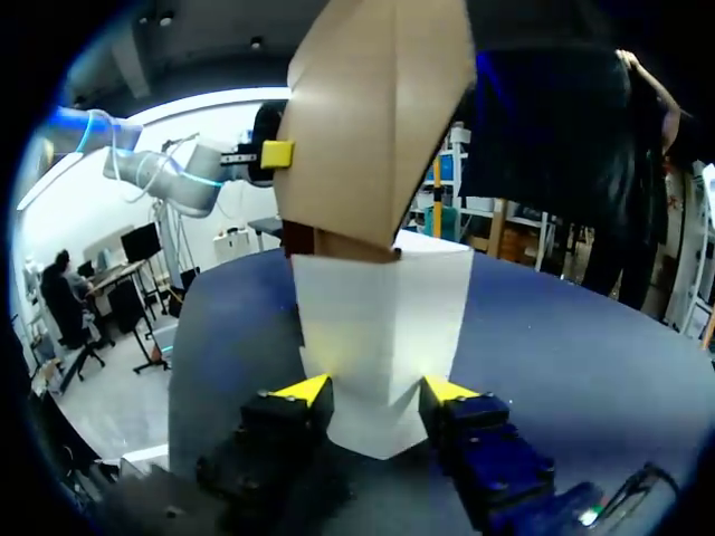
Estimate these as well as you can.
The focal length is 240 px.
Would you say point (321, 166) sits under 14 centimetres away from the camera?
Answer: Yes
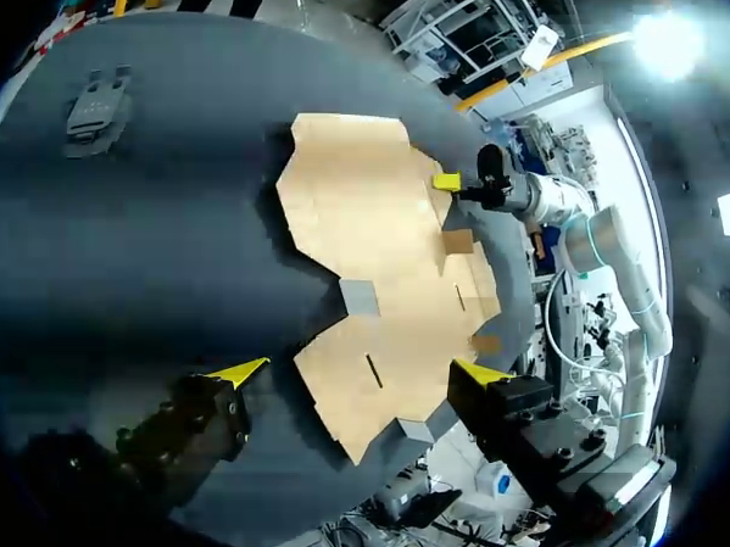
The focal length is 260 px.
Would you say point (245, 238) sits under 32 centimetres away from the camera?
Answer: Yes
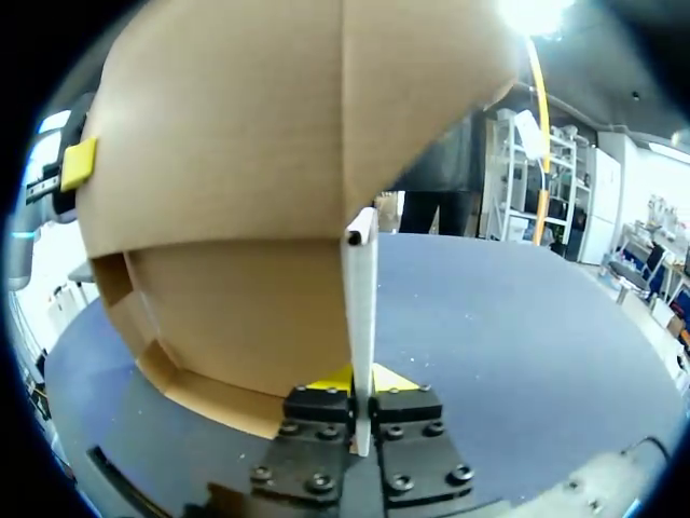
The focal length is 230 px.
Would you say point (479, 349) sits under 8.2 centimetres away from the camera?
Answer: No
